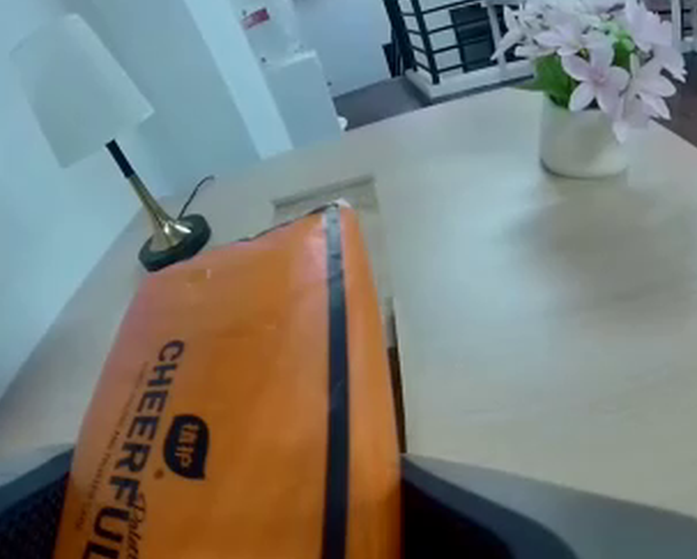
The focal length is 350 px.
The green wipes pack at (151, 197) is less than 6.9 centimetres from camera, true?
Not visible.
Locate an orange tissue pack with one point.
(226, 389)
what is distance of the surface at (178, 389) to the camera
Spell it out.
Nine centimetres.
What's the distance between the surface at (456, 14) and the surface at (240, 51)? Spell it out.
Three hundred centimetres.
